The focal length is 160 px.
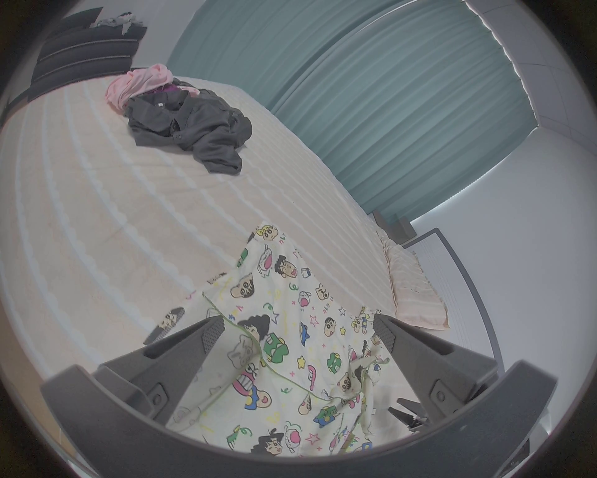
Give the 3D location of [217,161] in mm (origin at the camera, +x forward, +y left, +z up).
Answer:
(332, 189, 184)

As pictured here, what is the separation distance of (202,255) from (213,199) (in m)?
0.13

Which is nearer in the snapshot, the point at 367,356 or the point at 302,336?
the point at 302,336

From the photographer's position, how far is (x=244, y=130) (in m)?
0.40

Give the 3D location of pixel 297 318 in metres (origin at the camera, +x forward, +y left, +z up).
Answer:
(0.275, 0.000, -0.144)

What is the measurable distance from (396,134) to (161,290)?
5.448ft

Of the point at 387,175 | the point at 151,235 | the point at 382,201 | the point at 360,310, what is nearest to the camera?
the point at 151,235

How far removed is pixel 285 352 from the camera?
8.68 inches

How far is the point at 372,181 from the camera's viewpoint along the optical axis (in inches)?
54.73

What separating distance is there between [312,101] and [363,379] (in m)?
1.67

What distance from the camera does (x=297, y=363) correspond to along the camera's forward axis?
0.22 meters

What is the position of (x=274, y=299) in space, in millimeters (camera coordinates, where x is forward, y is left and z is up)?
(269, 41, -105)

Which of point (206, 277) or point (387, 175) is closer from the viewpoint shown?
point (206, 277)

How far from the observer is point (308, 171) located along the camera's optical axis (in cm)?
78.4

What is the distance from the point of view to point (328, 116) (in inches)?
44.54

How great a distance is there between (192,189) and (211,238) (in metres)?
0.11

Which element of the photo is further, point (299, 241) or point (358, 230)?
point (358, 230)

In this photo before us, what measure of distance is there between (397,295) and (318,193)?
2.158 ft

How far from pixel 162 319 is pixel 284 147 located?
32.54 inches

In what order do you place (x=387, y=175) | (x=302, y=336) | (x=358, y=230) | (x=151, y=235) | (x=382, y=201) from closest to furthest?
1. (x=151, y=235)
2. (x=302, y=336)
3. (x=358, y=230)
4. (x=387, y=175)
5. (x=382, y=201)

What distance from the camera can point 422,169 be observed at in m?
1.19

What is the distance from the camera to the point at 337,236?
2.013 feet

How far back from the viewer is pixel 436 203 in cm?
133.9
